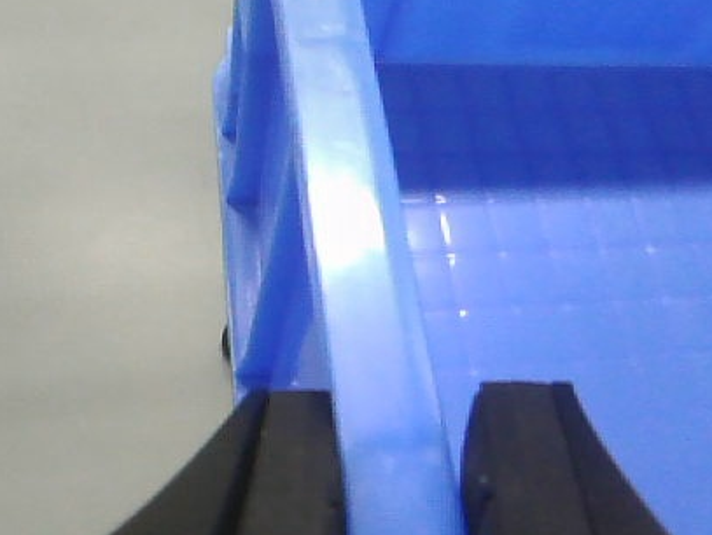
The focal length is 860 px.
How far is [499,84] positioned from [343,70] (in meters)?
0.242

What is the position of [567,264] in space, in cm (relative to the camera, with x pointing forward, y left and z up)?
(34.3, -8.5, 0.1)

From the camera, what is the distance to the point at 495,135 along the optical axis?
332 mm

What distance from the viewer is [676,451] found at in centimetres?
29.7

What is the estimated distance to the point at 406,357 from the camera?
0.339ft

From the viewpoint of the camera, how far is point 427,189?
349 millimetres

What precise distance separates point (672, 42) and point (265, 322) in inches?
9.03

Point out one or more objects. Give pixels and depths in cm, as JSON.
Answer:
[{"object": "blue bin", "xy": [674, 301], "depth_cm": 32.2}]

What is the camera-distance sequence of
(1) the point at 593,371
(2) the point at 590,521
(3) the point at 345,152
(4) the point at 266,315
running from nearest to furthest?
(2) the point at 590,521 → (3) the point at 345,152 → (4) the point at 266,315 → (1) the point at 593,371

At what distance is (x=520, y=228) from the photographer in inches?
13.27

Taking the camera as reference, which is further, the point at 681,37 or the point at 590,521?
the point at 681,37

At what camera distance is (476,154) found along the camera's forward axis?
0.333m

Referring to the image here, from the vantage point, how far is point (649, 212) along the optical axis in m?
0.342

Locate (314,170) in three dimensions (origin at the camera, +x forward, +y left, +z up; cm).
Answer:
(11.4, 0.6, 1.3)

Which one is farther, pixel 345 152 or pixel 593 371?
pixel 593 371

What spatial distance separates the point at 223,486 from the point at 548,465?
0.035 metres

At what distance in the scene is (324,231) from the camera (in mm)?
110
